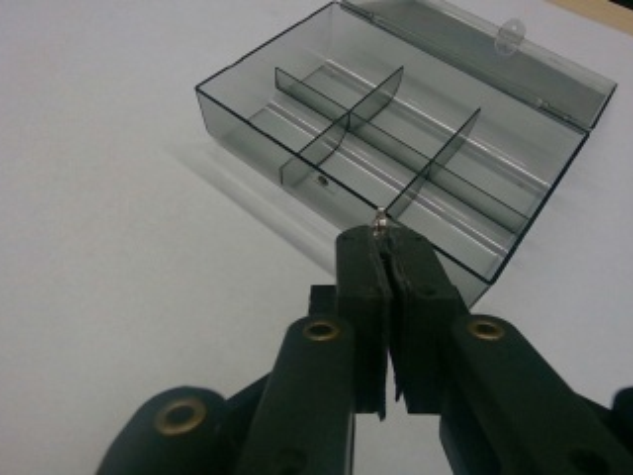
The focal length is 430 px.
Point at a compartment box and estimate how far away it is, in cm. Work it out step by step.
Location: (398, 113)
Edges: (276, 38), (547, 197)
Size in the image = √((547 − 276)² + (197 − 38)²) = 314 px
True size ≈ 19.3 cm
Depth = focal length × true size ÷ size in the image = 430 × 19.3 ÷ 314 = 26.4 cm
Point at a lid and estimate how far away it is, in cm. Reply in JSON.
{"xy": [483, 48], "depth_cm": 34.3}
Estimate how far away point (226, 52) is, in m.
0.32
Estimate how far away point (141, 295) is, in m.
0.21
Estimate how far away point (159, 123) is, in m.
0.28
